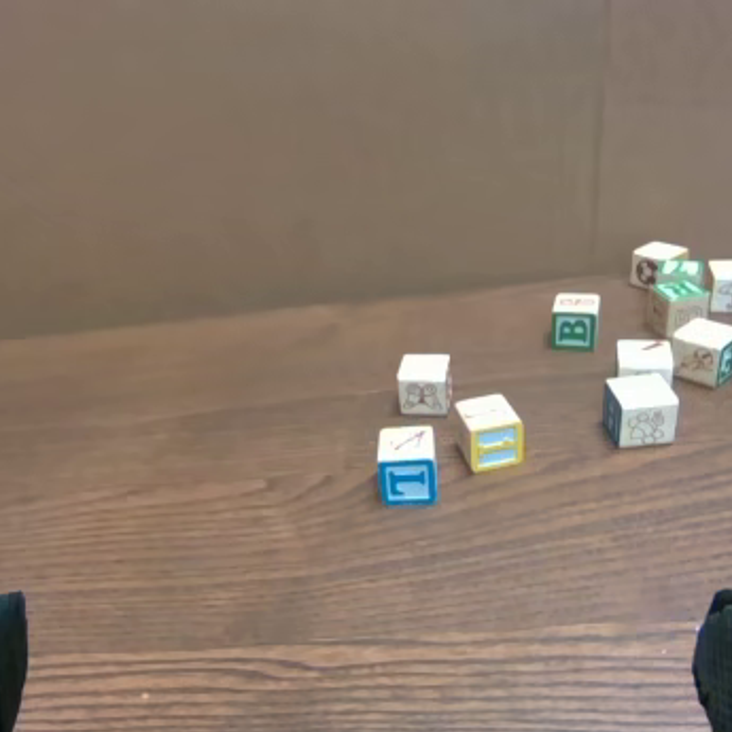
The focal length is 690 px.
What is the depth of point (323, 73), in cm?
54.7
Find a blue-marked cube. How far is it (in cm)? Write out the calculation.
Position in the image: (408, 476)
Endpoints: (407, 427), (407, 503)
Size in the image = 503 - 427 = 76 px
True size ≈ 4.1 cm
Depth = focal length * true size / size in the image = 690 * 4.1 / 76 = 37.2 cm
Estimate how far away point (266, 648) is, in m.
0.30
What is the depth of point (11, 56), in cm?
56.9
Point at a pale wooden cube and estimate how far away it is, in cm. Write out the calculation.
Position in the image: (705, 342)
Endpoints: (696, 383), (714, 322)
Size in the image = sqrt((714 - 696)^2 + (383 - 322)^2) = 64 px
True size ≈ 4.0 cm
Depth = focal length * true size / size in the image = 690 * 4.0 / 64 = 43.1 cm
